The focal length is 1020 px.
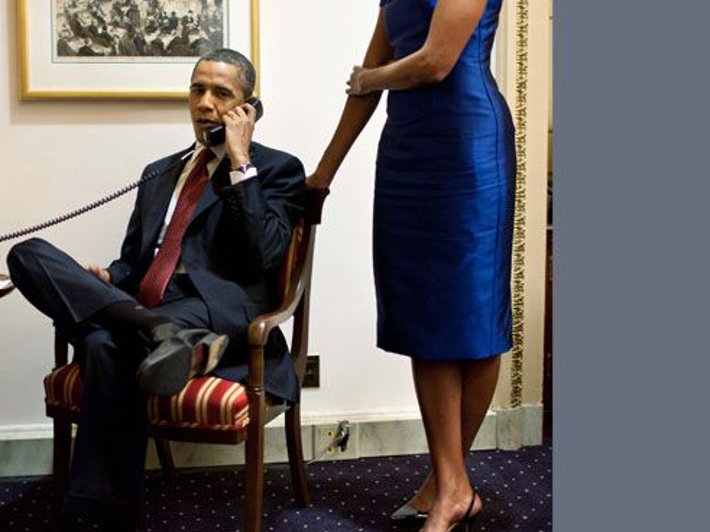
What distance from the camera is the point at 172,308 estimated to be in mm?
2348

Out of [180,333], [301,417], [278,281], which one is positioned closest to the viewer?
[180,333]

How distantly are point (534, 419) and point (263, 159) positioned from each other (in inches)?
53.0

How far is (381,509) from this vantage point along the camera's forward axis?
2.76 m

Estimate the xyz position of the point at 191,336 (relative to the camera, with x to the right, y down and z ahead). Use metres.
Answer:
(-0.35, 0.15, 2.16)

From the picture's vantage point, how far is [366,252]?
3118 mm

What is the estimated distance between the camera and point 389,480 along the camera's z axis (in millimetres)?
3005

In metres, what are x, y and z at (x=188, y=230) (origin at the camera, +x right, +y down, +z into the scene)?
(-0.41, -0.09, 2.52)

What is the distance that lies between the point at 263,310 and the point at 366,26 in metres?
1.00

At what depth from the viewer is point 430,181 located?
2.37m

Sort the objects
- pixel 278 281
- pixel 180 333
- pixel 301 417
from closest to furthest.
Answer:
pixel 180 333 < pixel 278 281 < pixel 301 417

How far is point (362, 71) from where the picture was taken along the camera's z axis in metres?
2.48

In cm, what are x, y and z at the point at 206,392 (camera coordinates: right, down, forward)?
(-33, 28, 225)

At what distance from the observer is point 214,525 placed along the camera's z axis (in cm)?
260

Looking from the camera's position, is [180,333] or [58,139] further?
[58,139]

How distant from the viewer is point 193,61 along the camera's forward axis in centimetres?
291

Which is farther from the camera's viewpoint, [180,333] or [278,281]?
[278,281]

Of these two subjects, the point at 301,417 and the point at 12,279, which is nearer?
the point at 12,279

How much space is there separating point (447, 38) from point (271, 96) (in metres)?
0.86

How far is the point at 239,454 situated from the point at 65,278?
1108mm

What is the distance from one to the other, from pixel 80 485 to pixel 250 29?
1442 mm

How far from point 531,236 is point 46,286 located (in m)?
1.62

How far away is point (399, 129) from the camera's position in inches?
95.4
